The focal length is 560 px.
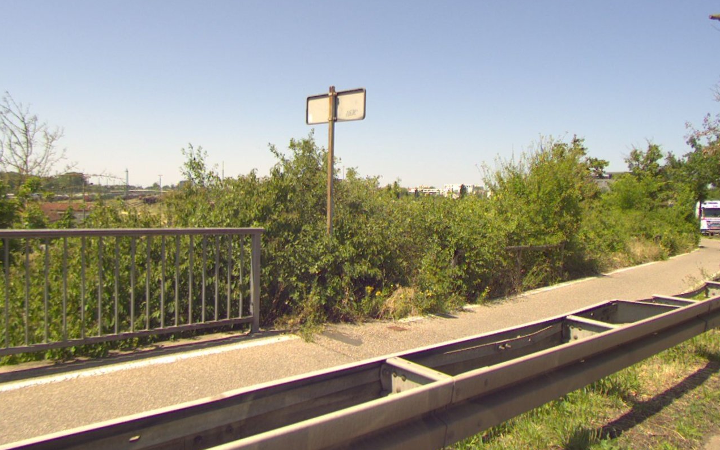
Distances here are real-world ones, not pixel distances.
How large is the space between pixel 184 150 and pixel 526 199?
25.1 feet

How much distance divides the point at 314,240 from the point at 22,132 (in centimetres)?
692

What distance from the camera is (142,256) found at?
5.33 meters

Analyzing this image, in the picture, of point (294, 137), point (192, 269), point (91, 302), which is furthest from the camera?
point (294, 137)

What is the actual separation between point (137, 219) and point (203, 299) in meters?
1.01

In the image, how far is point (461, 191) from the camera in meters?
9.37

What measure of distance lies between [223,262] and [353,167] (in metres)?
4.39

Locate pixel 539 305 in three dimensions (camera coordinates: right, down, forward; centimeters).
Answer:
(253, 109, 827)

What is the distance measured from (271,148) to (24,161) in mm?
4863

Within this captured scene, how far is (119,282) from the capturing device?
14.5 ft

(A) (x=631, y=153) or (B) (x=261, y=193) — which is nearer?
(B) (x=261, y=193)

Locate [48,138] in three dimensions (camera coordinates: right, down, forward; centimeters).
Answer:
(-591, -158, 1013)

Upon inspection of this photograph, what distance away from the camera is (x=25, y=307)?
14.8 feet

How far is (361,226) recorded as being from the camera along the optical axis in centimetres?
736

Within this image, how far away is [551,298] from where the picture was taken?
9.01 meters

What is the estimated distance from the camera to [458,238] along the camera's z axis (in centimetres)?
804

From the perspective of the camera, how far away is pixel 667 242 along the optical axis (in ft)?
71.0

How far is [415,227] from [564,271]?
5.31 meters

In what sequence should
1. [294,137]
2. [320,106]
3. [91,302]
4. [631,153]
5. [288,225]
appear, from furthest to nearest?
[631,153] > [294,137] > [320,106] > [288,225] > [91,302]

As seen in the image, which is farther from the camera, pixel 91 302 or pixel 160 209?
pixel 160 209

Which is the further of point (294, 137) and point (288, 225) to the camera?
point (294, 137)

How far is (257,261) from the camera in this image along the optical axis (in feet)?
17.6

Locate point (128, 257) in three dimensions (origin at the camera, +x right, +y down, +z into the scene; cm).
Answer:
(-204, 28, 480)
